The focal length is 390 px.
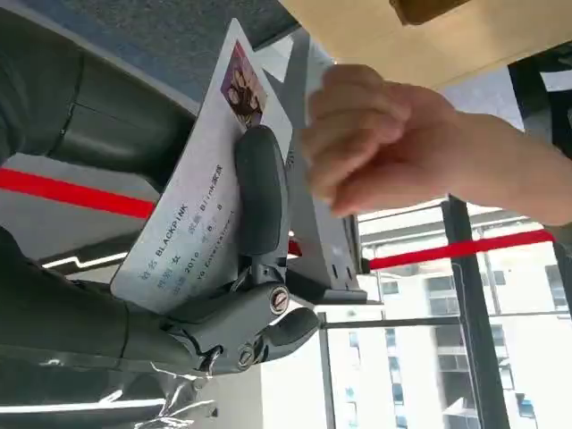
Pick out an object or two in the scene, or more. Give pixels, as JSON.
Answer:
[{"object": "card", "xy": [198, 210]}]

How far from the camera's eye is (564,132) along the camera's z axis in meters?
1.040

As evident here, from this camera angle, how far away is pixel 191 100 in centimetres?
180.7

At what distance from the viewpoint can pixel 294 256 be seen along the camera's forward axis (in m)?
1.277

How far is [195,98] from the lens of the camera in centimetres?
179.9

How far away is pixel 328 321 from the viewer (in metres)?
3.783

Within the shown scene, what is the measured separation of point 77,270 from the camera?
4.658 metres
